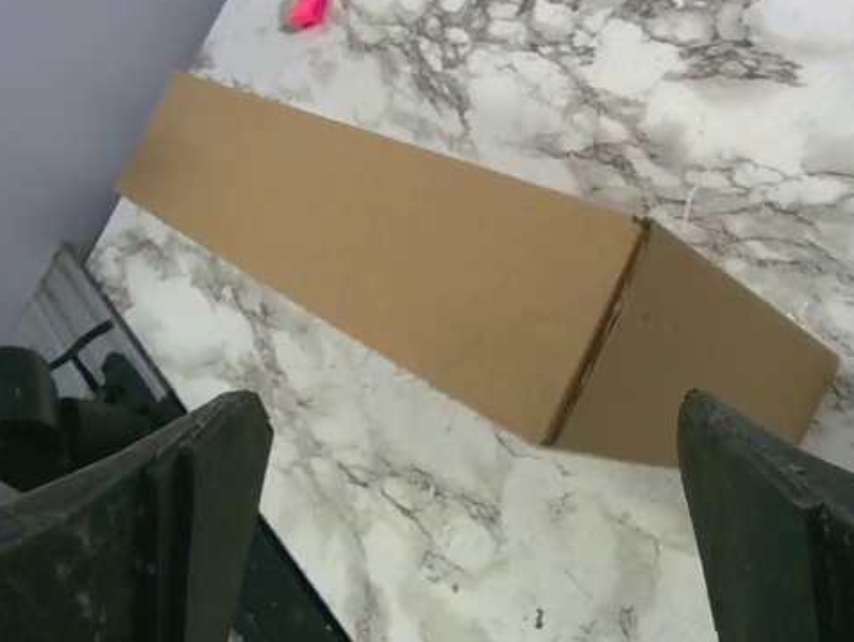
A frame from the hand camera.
Tell me how long the cardboard is, end to end. Around 304 millimeters long.
The cardboard width? Just about 58 millimeters.
